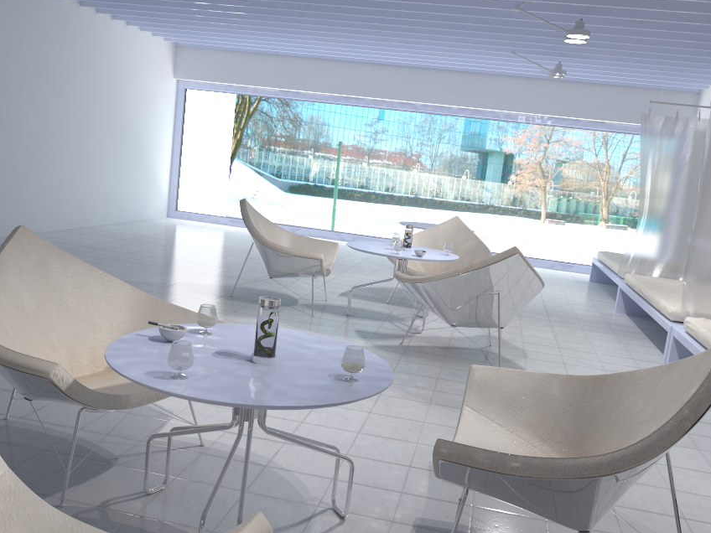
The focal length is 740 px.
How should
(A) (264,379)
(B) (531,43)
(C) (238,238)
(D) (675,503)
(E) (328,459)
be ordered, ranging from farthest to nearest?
(C) (238,238)
(B) (531,43)
(E) (328,459)
(D) (675,503)
(A) (264,379)

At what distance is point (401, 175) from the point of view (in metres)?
11.9

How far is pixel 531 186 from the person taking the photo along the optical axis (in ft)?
37.9

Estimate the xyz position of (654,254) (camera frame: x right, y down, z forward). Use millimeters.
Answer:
(2802, -113, 7002)

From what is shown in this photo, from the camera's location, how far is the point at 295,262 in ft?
17.2

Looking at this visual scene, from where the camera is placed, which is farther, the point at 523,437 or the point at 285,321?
the point at 285,321

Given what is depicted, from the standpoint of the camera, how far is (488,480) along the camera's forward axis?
1.84 meters

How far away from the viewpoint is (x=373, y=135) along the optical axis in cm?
1194

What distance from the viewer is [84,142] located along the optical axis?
8.58 metres

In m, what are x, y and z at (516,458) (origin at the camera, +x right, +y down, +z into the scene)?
(0.39, 0.46, 1.78)

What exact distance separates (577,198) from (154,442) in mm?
9771

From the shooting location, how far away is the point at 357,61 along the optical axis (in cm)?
1007

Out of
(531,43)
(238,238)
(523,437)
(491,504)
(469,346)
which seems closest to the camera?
(523,437)

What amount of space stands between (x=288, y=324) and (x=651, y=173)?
3906 millimetres

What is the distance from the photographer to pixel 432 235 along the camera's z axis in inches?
259

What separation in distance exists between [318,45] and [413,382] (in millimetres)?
6132

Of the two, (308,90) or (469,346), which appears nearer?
(469,346)

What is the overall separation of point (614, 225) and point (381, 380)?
10.1 metres

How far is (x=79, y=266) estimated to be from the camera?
285 cm

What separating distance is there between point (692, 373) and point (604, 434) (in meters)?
0.36

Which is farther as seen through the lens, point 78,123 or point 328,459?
point 78,123

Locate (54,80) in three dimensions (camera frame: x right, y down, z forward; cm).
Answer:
(-318, -197, 787)

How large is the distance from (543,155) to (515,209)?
3.01 ft
